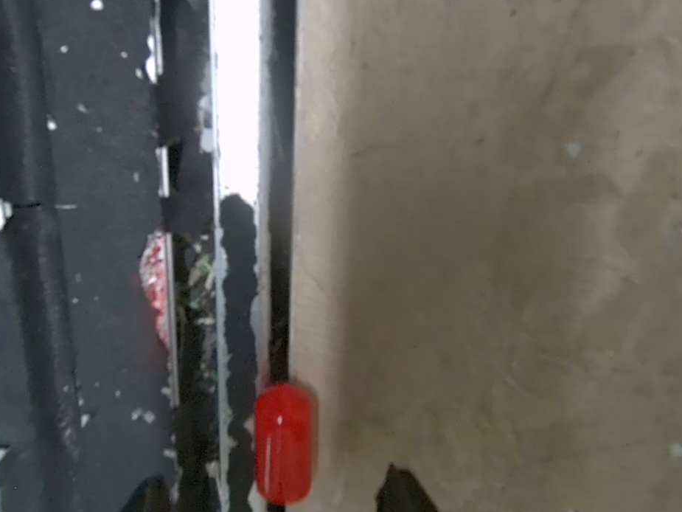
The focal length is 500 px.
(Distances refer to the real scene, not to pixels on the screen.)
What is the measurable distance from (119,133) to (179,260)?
0.025 m

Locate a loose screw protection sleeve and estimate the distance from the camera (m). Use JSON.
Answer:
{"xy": [283, 443], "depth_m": 0.103}

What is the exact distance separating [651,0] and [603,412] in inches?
3.03

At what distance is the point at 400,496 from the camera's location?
9.3cm

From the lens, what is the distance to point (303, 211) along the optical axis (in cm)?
9.4

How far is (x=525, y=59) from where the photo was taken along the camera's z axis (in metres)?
0.090

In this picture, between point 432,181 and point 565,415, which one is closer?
point 432,181

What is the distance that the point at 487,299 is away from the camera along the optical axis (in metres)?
0.105

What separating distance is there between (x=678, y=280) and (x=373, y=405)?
65 mm

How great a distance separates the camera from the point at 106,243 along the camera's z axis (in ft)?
0.295

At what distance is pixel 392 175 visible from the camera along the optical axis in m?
0.094

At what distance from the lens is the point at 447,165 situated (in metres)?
0.095

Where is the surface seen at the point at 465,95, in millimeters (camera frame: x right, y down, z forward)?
(22, -27, 91)

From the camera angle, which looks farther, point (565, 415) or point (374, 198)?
point (565, 415)

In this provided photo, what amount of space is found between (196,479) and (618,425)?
93mm

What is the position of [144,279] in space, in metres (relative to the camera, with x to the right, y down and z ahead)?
(-0.039, 0.004, 0.093)

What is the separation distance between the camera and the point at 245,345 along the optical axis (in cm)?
10.1
